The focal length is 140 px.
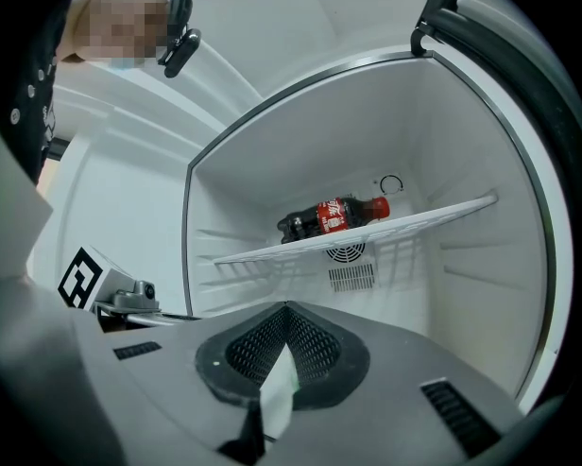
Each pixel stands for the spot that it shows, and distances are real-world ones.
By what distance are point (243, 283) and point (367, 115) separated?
329 mm

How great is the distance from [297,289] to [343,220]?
8.31 inches

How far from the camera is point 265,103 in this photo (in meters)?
0.136

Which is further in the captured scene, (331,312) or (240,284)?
(240,284)

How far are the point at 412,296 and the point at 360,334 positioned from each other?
25.4 centimetres

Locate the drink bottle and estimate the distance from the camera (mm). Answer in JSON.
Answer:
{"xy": [334, 217], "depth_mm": 175}

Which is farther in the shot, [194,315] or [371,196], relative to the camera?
[371,196]

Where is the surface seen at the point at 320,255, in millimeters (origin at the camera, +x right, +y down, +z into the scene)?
(64, 49, 300)

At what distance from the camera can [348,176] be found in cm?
27.9

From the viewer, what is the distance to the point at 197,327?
61mm

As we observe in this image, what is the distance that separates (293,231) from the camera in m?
0.206

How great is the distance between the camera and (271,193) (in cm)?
31.3

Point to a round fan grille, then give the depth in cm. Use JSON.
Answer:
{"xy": [346, 251], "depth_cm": 26.5}

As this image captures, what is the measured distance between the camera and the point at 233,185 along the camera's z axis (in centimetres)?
25.9

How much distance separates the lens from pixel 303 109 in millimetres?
137

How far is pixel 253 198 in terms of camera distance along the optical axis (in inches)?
12.41

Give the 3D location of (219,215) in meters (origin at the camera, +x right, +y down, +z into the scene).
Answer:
(-0.125, -0.030, 0.233)

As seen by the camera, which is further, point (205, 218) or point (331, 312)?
point (205, 218)

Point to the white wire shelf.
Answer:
(429,219)

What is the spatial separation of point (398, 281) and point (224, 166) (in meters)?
0.371
